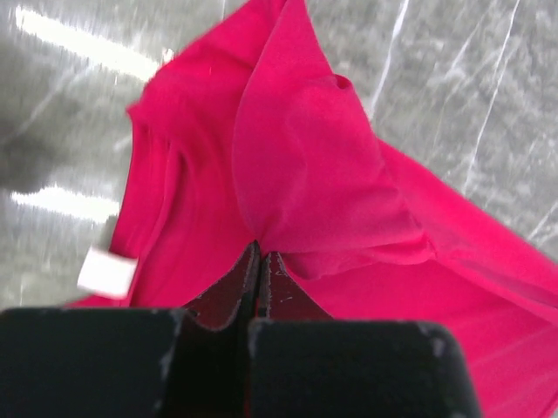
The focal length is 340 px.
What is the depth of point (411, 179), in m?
0.272
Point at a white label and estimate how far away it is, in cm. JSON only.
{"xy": [107, 273], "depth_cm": 20.3}
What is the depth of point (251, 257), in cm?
12.5
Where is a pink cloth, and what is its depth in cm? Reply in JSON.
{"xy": [343, 230], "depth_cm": 23.5}
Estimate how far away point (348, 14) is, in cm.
23.1
